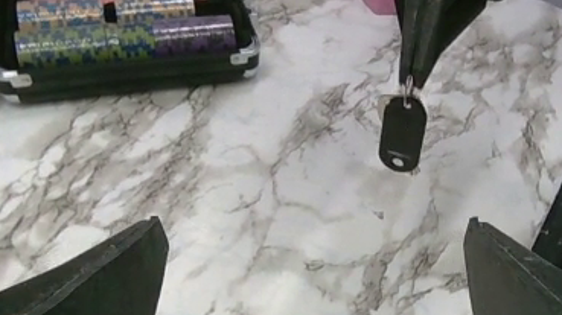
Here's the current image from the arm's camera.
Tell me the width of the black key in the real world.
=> 2.0 centimeters
